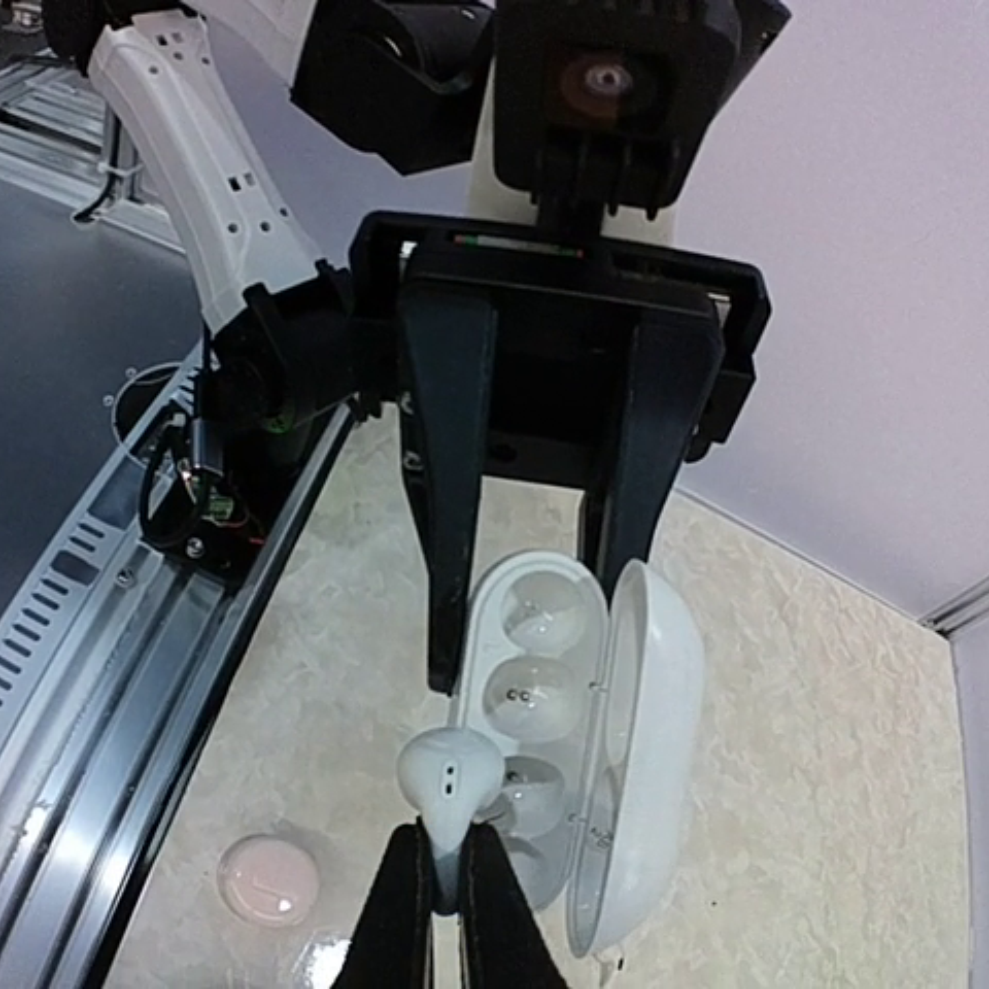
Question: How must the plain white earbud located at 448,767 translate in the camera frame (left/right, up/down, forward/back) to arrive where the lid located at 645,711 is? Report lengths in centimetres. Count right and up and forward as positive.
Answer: [3, 1, 1]

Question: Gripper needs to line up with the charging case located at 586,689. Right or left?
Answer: right

